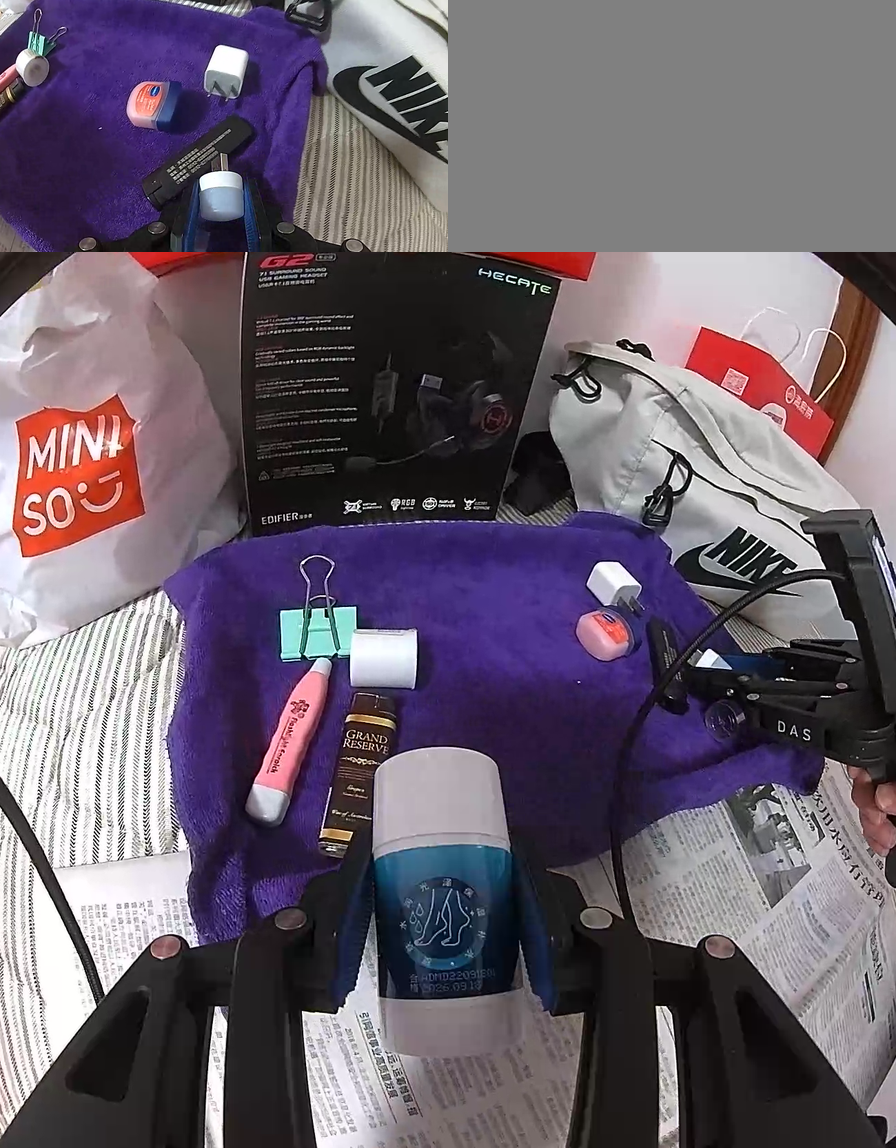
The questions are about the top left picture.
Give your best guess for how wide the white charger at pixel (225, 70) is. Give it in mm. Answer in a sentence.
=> In reality, the white charger at pixel (225, 70) is 27 mm wide.
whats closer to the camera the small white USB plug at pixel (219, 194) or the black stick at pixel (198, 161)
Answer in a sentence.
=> For the small white USB plug at pixel (219, 194) versus the black stick at pixel (198, 161), closer to the camera is the small white USB plug.
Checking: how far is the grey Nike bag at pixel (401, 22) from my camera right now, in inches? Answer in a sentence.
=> Seen from the camera, the grey Nike bag at pixel (401, 22) lies at a depth of 3.9 in.
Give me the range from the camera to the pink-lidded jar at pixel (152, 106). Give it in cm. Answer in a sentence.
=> From the viewpoint of this photo, the pink-lidded jar at pixel (152, 106) is 14.0 cm away.
